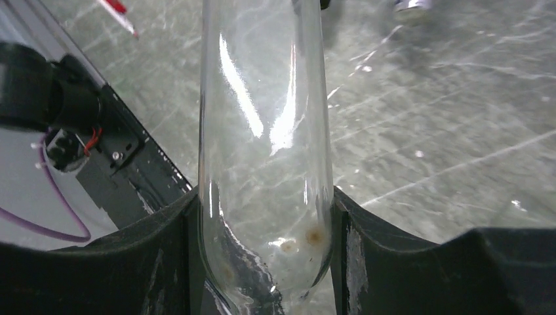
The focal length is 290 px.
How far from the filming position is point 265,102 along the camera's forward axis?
11.6 cm

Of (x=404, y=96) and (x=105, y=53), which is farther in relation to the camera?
(x=105, y=53)

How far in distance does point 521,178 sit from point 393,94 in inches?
6.01

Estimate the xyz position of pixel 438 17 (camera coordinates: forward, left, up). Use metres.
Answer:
(0.315, -0.173, 0.155)

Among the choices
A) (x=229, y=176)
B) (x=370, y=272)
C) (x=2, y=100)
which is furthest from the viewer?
(x=2, y=100)

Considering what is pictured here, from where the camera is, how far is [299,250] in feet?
0.356

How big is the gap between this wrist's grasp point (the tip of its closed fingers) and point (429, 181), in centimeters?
22.5

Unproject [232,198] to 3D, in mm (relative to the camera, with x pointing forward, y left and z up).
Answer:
(111, 20, -17)

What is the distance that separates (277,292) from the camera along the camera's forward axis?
107 mm

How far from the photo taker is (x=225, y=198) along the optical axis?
11.2 centimetres

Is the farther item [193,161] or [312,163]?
[193,161]

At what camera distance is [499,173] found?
0.289 meters

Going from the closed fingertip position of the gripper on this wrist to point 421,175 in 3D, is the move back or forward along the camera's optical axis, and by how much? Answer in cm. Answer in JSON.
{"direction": "forward", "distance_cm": 15.7}

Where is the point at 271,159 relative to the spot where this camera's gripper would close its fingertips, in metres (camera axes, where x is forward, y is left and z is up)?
(-0.037, -0.001, 0.018)

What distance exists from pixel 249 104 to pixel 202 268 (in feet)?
0.225

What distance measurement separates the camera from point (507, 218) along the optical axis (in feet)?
0.931

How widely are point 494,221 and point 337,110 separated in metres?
0.198

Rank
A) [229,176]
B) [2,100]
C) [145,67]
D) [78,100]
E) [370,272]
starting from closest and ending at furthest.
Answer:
[370,272]
[229,176]
[2,100]
[78,100]
[145,67]

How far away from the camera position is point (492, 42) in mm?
300

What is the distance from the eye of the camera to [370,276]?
0.225 ft

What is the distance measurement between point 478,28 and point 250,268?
0.348 m

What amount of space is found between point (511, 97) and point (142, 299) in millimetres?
364

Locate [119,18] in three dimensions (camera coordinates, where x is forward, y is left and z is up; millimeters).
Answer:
(411, 239, 202)

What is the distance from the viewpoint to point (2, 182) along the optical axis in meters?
0.444

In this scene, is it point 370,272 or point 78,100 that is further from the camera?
point 78,100

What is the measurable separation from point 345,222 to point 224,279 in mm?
51

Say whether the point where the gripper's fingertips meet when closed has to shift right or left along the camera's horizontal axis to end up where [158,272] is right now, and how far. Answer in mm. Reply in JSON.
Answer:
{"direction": "left", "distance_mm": 27}
